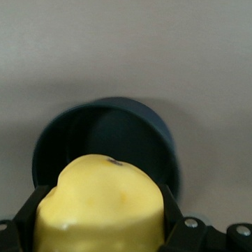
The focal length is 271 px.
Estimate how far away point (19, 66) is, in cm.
39.0
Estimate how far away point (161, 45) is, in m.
0.345
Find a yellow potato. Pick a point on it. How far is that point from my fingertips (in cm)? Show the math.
Where the fingertips would meet: at (102, 195), depth ≈ 16.4 cm
Yellow potato: at (101, 209), depth ≈ 12.0 cm
Ahead = object depth − fingertip depth = 12.0 − 16.4 = -4.4 cm
Right of the fingertips ≈ 0.3 cm
Down from the fingertips ≈ -1.0 cm
Total distance = √(ahead² + right² + down²) = √((-4.4)² + 0.3² + (-1.0)²) = 4.5 cm
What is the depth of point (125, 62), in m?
0.357
